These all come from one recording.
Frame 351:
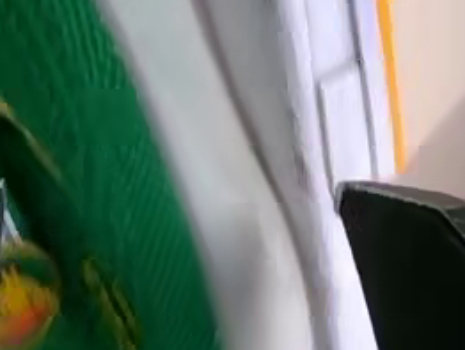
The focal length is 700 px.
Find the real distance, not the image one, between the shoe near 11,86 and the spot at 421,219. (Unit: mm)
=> About 59mm
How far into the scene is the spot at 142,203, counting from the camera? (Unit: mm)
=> About 107mm
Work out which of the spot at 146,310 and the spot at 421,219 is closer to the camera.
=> The spot at 421,219
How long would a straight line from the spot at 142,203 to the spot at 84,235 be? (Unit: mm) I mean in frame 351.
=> About 11mm
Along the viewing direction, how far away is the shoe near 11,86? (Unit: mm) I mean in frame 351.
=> About 100mm
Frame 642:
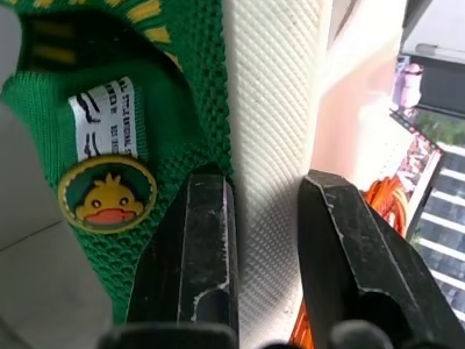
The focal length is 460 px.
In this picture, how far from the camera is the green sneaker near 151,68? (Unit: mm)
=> About 117mm
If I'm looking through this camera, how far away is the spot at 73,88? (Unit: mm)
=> About 114mm
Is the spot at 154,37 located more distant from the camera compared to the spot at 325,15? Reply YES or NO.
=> YES
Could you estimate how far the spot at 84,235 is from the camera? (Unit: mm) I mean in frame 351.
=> About 108mm
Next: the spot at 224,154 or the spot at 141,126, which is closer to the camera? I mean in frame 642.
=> The spot at 224,154
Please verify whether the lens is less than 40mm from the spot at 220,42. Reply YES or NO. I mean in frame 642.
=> NO
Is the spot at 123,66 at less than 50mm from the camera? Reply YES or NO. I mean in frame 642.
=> NO
